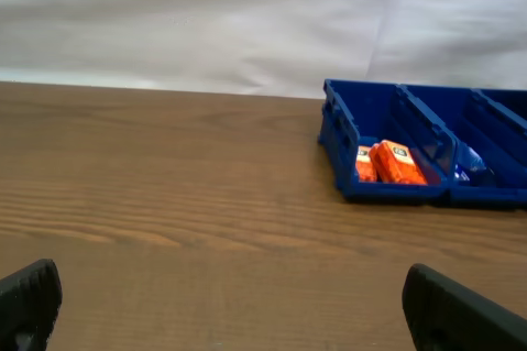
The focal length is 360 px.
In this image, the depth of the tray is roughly 40.7 centimetres.
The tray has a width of 15.5 centimetres.
